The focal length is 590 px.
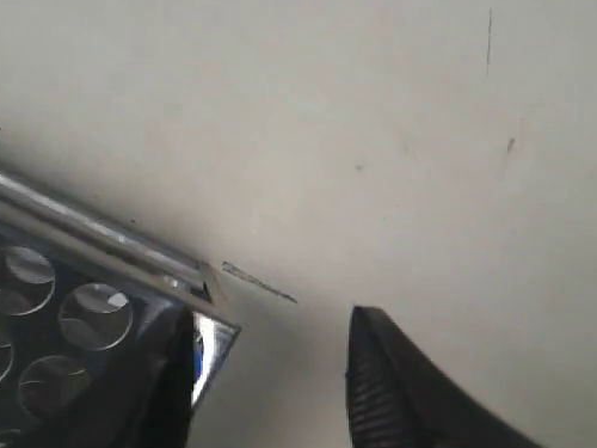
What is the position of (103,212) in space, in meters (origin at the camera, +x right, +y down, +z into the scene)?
(-0.090, -0.005, 0.268)

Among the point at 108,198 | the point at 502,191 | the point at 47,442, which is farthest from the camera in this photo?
the point at 502,191

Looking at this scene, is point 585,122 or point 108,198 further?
point 585,122

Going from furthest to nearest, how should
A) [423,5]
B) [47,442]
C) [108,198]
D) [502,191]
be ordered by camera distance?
[502,191]
[423,5]
[108,198]
[47,442]

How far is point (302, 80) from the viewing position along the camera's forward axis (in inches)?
11.12

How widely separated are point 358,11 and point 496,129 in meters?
0.095

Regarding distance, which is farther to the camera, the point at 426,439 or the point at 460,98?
the point at 460,98

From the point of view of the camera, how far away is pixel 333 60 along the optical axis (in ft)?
0.935

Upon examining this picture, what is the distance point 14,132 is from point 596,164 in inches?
11.66

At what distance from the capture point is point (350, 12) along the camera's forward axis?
284mm

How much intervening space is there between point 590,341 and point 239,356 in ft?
0.649

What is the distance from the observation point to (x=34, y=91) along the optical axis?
25.3 centimetres

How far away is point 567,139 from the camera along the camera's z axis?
1.058ft

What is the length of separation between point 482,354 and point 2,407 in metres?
0.238

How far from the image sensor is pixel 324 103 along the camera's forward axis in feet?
0.940

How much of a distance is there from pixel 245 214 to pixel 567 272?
18.2 cm

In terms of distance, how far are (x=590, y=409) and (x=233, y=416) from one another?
203 millimetres

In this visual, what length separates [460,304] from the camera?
319 mm

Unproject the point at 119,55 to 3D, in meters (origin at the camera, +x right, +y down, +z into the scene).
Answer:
(-0.080, -0.076, 0.260)

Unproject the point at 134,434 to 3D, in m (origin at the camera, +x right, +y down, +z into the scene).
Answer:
(-0.020, 0.026, 0.073)

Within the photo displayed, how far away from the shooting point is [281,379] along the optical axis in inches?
11.81

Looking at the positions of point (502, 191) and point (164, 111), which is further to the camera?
point (502, 191)

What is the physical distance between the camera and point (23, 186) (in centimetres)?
25.3
